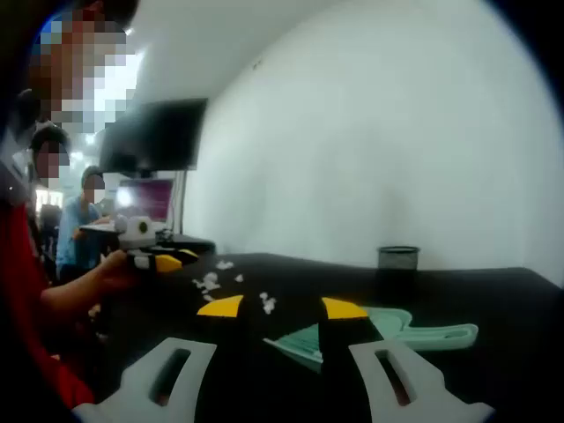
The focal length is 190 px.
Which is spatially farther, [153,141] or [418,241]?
[153,141]

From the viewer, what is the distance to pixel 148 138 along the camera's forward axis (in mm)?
669

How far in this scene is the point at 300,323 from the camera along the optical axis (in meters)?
0.224

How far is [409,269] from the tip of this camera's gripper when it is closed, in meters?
0.250

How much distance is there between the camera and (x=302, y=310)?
0.880 feet

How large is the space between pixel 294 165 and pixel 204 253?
1081mm

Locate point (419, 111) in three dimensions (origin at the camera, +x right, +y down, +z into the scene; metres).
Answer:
(0.469, -0.350, 0.438)

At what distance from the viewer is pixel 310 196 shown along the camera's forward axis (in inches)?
31.54

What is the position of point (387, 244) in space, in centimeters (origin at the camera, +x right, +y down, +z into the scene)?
(34.9, 10.4, 54.5)

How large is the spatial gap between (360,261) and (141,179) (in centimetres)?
105.1

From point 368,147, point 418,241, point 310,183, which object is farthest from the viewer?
point 310,183

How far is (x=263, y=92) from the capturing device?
3.718 ft

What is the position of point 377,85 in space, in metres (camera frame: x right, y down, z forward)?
(0.383, -0.516, 0.544)

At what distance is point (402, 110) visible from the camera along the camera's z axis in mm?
487

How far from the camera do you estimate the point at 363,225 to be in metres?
0.616

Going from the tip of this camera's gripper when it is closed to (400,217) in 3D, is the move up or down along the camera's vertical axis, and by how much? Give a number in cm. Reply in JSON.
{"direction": "up", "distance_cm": 4.3}

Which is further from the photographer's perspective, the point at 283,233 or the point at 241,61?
the point at 241,61

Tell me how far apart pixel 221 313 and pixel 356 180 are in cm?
66.1

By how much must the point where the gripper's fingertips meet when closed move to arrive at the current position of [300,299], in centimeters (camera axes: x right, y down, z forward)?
(2.2, 10.4, 19.2)

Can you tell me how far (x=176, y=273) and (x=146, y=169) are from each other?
0.555m

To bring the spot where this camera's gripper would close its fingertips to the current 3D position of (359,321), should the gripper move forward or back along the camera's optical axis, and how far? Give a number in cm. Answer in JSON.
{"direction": "back", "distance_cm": 5.1}

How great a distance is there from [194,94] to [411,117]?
2336mm

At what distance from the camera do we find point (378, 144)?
57.0cm

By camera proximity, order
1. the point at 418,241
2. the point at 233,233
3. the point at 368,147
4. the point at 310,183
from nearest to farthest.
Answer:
1. the point at 418,241
2. the point at 368,147
3. the point at 310,183
4. the point at 233,233

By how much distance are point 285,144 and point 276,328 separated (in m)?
0.891

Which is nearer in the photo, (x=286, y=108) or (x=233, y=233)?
(x=286, y=108)

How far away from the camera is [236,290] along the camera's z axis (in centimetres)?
35.9
